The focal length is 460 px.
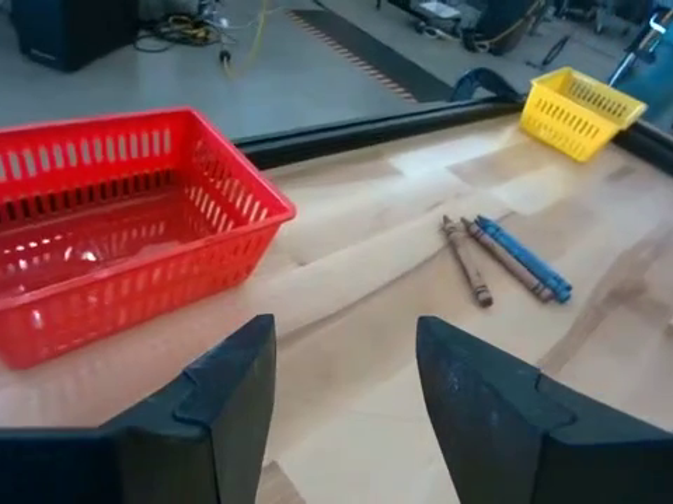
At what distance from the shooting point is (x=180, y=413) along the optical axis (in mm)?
59

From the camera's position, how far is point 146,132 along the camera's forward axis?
0.265 m

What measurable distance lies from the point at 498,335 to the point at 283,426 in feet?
0.517

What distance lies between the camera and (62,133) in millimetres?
231

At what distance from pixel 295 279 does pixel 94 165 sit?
135 millimetres

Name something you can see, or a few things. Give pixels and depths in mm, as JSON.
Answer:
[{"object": "blue crayon", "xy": [525, 259], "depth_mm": 353}, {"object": "red bin", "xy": [77, 223], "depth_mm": 256}, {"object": "brown crayon", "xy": [466, 262], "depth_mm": 340}]

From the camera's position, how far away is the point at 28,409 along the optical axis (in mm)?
182

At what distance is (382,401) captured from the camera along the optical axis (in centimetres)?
23.7

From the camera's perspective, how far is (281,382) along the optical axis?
8.94 inches

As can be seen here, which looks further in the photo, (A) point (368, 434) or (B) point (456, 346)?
(A) point (368, 434)

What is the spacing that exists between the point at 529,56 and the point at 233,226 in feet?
14.890

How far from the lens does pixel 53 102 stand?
68.61 inches

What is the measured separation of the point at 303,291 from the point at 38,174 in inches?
6.33

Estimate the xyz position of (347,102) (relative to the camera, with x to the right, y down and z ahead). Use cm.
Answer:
(5.4, -81.7, 250.3)

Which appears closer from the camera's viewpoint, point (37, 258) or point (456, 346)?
point (456, 346)

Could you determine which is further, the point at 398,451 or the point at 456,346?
the point at 398,451

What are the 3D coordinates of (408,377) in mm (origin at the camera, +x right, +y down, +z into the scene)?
(39, 69, 253)

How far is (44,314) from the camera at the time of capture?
0.169m
